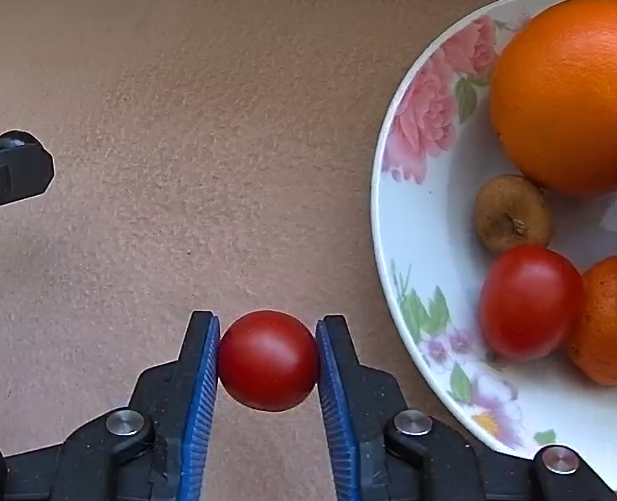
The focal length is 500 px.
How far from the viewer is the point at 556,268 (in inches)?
5.04

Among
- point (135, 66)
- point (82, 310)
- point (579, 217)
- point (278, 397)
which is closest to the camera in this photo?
point (278, 397)

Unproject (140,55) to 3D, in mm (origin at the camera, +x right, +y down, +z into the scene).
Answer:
(-83, -97, 224)

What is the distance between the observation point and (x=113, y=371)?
181mm

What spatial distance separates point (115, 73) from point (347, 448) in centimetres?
21.7

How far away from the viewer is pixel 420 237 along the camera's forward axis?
0.15m

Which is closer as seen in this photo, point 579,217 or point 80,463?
point 80,463

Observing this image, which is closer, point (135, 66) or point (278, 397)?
point (278, 397)

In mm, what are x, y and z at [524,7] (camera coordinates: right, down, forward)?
(86, -91, 162)

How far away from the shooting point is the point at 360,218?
18.1 centimetres

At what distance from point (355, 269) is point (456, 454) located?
106 mm

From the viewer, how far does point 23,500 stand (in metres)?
0.06

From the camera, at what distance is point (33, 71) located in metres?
0.24

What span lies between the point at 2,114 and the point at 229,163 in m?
0.15

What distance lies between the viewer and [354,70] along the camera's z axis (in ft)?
0.65

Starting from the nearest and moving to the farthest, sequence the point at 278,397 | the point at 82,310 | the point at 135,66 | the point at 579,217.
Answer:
1. the point at 278,397
2. the point at 579,217
3. the point at 82,310
4. the point at 135,66

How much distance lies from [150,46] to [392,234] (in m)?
0.16

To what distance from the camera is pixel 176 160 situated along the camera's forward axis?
0.20 meters

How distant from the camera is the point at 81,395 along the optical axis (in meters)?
0.18

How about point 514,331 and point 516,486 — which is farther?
point 514,331

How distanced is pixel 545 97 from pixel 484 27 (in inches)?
2.09

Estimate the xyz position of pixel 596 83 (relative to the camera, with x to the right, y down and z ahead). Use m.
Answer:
(0.083, -0.044, 0.117)

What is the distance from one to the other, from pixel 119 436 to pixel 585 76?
14.3 centimetres
